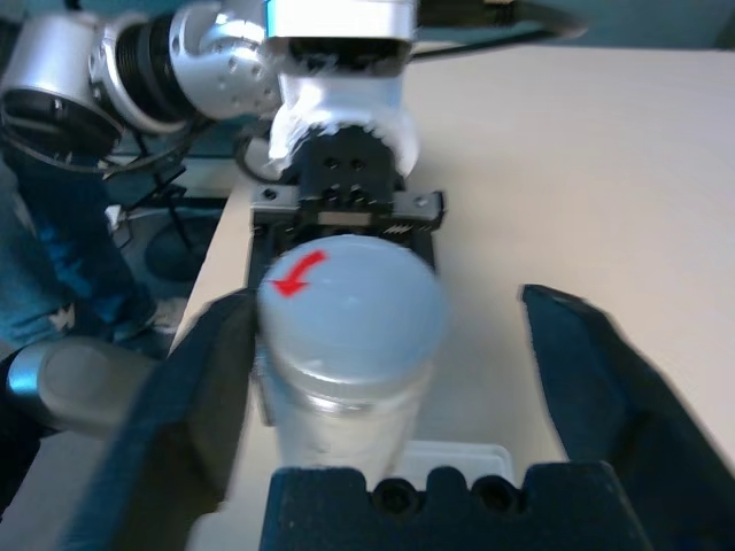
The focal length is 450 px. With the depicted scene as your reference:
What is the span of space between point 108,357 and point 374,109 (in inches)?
18.38

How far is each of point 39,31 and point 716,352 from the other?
0.490 metres

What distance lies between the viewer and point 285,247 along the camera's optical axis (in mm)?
165

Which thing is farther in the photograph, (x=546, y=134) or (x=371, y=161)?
(x=546, y=134)

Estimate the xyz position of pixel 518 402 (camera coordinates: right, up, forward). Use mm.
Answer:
(99, -80, 283)

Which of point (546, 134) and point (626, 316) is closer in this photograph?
point (626, 316)

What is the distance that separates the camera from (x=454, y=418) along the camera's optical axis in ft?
0.903

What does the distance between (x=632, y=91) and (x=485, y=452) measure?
50.5cm

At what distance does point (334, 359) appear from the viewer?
0.105m

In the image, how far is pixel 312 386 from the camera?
0.347 ft

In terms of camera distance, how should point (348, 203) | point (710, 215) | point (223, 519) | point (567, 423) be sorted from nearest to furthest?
point (567, 423)
point (348, 203)
point (223, 519)
point (710, 215)

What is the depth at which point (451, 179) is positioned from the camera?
430 mm

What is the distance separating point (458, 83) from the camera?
55.8 cm

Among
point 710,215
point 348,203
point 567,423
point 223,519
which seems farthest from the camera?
point 710,215

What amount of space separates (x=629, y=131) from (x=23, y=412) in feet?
2.212

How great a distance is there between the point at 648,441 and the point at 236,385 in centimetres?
8.0

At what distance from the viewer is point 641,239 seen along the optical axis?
1.234 feet

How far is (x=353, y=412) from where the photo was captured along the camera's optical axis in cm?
11.0

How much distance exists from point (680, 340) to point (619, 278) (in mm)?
61

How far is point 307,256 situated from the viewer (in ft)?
0.412

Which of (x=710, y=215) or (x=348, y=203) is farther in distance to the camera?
(x=710, y=215)

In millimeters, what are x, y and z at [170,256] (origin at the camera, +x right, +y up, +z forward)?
(-504, 48, 1191)

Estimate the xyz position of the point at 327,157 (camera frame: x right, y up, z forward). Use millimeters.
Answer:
(-12, 41, 159)
